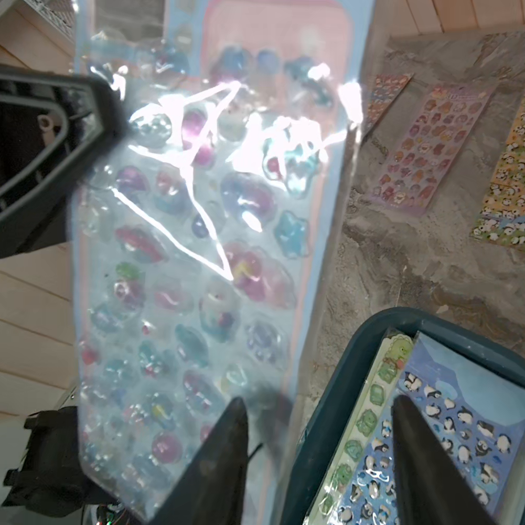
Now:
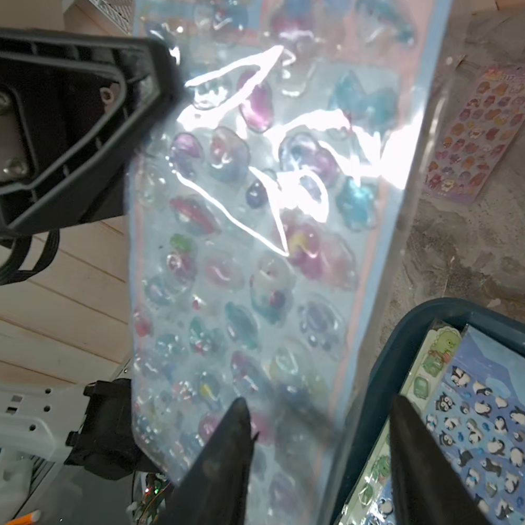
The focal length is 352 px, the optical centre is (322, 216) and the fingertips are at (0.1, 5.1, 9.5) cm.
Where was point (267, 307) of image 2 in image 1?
[216, 328]
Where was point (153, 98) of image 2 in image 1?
[96, 134]
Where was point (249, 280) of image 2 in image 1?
[198, 304]
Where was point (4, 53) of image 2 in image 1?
out of view
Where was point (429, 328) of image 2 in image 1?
[383, 337]
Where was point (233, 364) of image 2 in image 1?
[185, 383]
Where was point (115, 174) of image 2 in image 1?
[56, 205]
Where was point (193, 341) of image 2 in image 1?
[144, 365]
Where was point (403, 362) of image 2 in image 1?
[359, 371]
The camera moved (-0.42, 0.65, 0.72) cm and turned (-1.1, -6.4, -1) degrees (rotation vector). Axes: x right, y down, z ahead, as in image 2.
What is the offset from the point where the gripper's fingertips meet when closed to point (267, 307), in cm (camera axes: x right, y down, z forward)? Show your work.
Same point in image 1: (216, 328)
Lens distortion: small, but non-square pixels can throw off triangulation
Depth ≈ 9.7 cm
Right of the camera ≈ -1.5 cm
Down from the camera ≈ 2.3 cm
From the fingertips = (right, down, depth) - fingertips = (-1.5, 2.3, 9.7) - (0.1, 5.1, 9.5) = (-1.6, -2.8, 0.2) cm
Between the fingers? no
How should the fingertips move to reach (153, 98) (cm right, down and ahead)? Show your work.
Same point in image 1: (96, 134)
Lens distortion: small
Without the rotation = (96, 134) rotated by (1.1, 6.4, 1) degrees = (149, 129)
Shift in y = 129 - 98 = 31 px
Pixels from centre = 129 - 216 = -87 px
Depth = (focal length × move down - pixels from centre × move ahead) / shift = (352 × 0.65 - (-87) × 0.72) / 31 = (228.8 - (-62.64)) / 31 = 291.44 / 31 = 9.4 cm
Right of the camera ≈ -4.5 cm
Down from the camera ≈ -2.9 cm
From the fingertips = (right, down, depth) - fingertips = (-4.5, -2.9, 9.4) - (0.1, 5.1, 9.5) = (-4.6, -8.0, -0.1) cm
Between the fingers? no
